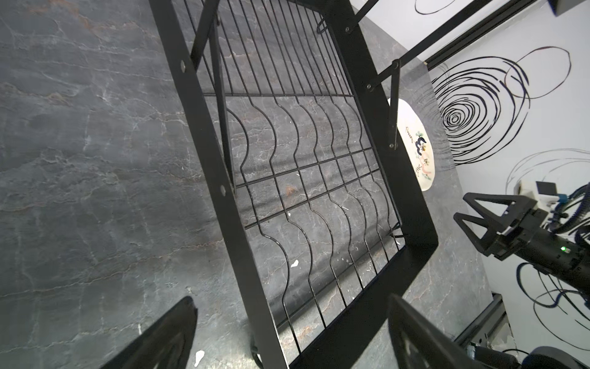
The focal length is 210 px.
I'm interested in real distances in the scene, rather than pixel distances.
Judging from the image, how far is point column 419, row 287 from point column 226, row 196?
approximately 0.392 metres
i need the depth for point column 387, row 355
approximately 0.289 metres
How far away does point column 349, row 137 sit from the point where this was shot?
approximately 0.349 metres
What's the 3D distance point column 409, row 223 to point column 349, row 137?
approximately 0.162 metres
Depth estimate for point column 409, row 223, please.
approximately 0.331 metres
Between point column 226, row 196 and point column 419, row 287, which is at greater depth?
point column 419, row 287
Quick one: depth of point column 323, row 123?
approximately 0.320 metres
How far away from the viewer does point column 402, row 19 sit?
approximately 0.586 metres
